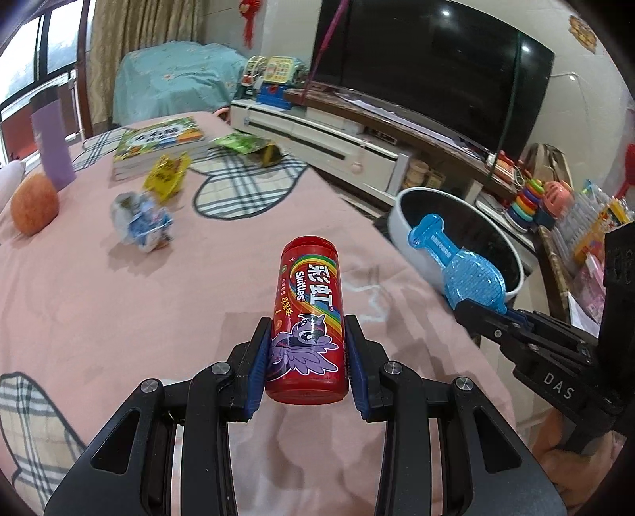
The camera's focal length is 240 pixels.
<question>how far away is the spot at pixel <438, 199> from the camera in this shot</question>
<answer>About 331 millimetres.</answer>
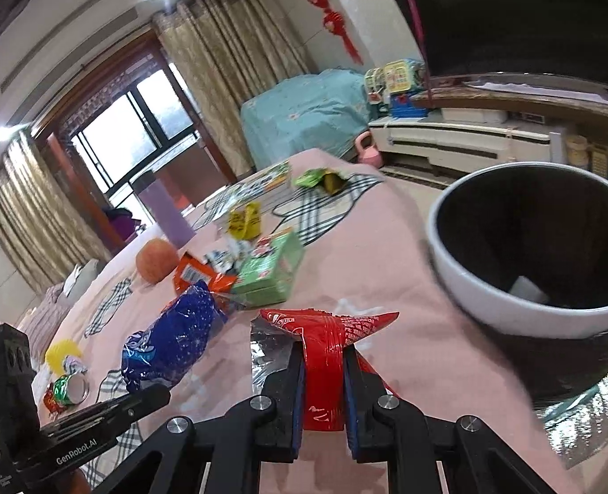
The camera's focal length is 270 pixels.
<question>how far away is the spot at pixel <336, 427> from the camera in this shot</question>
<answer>About 94 millimetres.</answer>
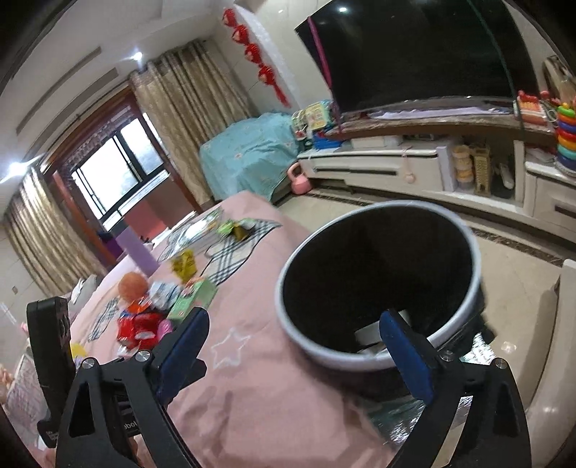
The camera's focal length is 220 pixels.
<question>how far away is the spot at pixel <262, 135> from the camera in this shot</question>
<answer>About 1694 millimetres.</answer>
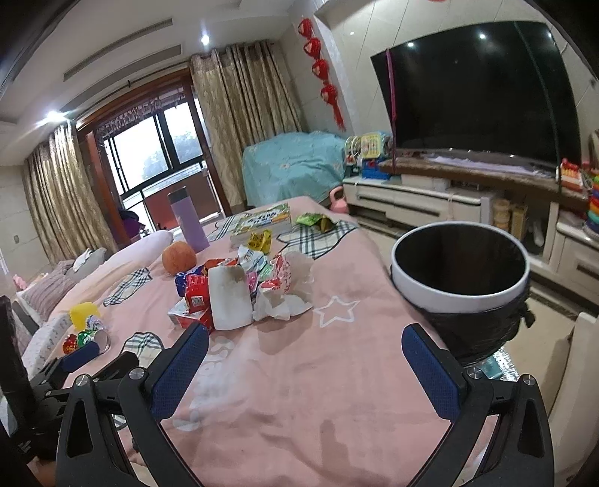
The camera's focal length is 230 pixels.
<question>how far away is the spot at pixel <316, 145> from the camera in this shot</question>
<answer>About 1832 millimetres.</answer>
